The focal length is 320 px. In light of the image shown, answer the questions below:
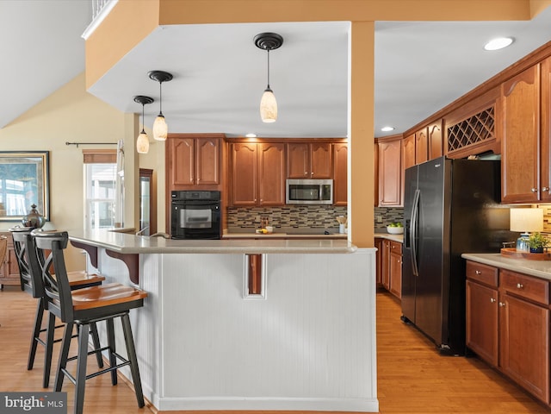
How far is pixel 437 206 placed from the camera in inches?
102

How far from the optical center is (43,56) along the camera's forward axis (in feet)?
14.2

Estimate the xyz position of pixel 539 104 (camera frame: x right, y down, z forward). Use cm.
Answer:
(179, -69, 215)

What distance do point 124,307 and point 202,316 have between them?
443mm

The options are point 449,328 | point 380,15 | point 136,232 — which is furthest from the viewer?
point 136,232

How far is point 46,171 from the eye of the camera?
16.5 ft

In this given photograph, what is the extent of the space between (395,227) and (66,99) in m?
5.49

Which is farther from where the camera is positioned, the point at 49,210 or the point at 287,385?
the point at 49,210

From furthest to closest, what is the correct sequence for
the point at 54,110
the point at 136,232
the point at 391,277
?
the point at 54,110 > the point at 391,277 > the point at 136,232

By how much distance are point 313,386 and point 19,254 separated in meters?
2.15

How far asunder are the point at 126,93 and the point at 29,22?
221 cm

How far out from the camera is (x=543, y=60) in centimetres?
212

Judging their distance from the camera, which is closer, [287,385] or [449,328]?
[287,385]

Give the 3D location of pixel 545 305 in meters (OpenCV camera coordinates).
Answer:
(1.53, 0.56, 1.79)

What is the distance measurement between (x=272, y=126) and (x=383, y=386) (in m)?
3.11

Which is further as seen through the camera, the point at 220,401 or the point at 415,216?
the point at 415,216

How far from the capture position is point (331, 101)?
317 cm

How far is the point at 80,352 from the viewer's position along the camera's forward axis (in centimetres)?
171

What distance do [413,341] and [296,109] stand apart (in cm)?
254

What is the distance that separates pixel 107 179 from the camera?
17.2 feet

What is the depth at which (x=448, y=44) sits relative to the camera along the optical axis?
6.73 ft

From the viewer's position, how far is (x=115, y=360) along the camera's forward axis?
6.95 feet

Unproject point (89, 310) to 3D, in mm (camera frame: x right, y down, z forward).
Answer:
(-995, 552, 1698)
